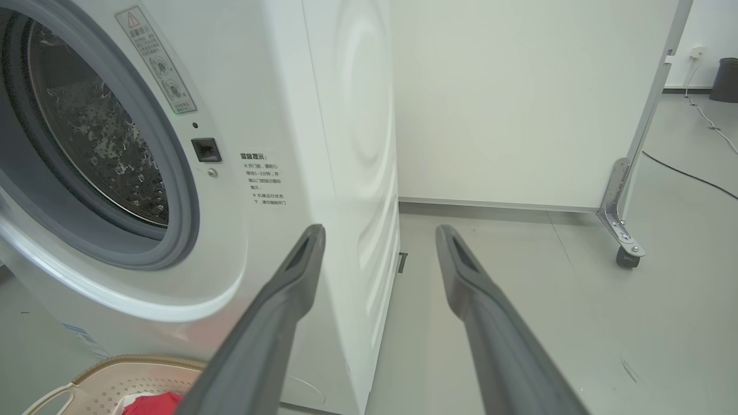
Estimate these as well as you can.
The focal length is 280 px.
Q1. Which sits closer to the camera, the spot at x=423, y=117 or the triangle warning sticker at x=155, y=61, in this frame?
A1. the triangle warning sticker at x=155, y=61

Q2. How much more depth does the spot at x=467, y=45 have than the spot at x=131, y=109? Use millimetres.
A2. ~424 millimeters

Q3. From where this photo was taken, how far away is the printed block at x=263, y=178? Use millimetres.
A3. ~229 millimeters

